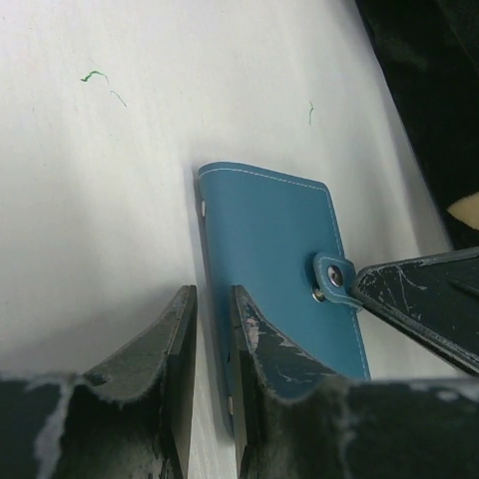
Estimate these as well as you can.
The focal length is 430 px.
1. Can you tell me the distance from the gripper's fingers to the blue wallet?
around 3.8 cm
